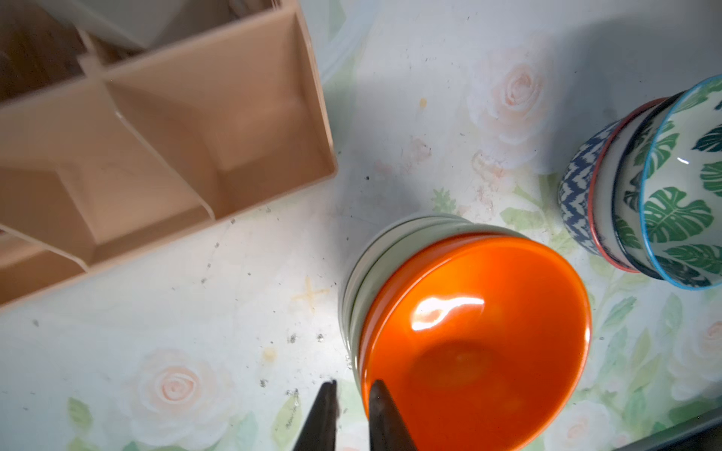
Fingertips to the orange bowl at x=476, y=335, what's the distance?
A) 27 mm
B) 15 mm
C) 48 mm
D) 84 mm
D) 84 mm
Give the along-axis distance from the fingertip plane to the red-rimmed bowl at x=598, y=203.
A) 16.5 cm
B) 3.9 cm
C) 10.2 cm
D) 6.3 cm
C) 10.2 cm
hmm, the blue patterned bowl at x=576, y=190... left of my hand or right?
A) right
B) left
A) right
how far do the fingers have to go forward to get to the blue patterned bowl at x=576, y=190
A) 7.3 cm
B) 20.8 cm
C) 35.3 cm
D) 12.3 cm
D) 12.3 cm
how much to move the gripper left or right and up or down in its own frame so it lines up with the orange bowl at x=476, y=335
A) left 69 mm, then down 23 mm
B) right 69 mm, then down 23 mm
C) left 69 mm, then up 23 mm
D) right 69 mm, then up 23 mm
B) right 69 mm, then down 23 mm
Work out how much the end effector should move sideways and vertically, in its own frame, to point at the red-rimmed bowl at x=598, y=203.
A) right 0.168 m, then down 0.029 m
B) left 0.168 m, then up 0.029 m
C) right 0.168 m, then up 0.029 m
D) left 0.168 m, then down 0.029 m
C) right 0.168 m, then up 0.029 m
